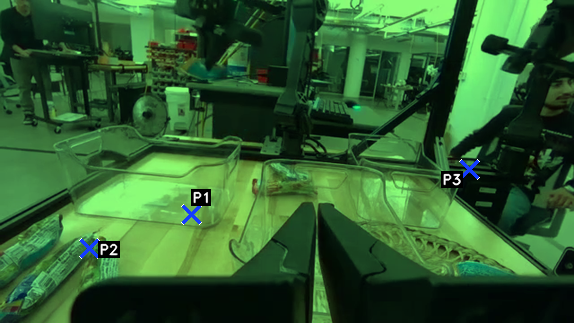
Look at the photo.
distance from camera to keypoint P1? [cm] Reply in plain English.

The distance from the camera to keypoint P1 is 44.9 cm.

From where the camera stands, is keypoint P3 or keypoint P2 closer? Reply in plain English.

Between keypoint P2 and keypoint P3, the nearer to the camera turns out to be keypoint P2.

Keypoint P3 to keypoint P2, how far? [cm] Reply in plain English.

The distance separating keypoint P3 and keypoint P2 is roughly 113.6 cm.

